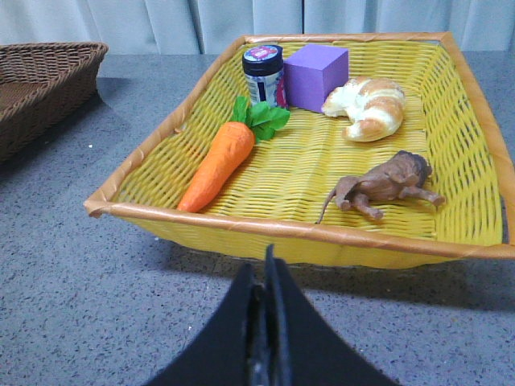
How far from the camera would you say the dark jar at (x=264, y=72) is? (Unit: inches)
It's roughly 17.8 inches from the lens.
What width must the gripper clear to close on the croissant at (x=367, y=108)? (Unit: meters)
About 0.094 meters.
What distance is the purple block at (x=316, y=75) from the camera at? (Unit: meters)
It's roughly 0.465 meters from the lens.
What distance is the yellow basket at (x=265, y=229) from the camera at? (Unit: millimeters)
The depth is 250 millimeters.
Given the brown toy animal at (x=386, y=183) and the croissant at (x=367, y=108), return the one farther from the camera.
Probably the croissant.
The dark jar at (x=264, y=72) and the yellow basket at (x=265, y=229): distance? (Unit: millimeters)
Best guess: 254 millimeters.
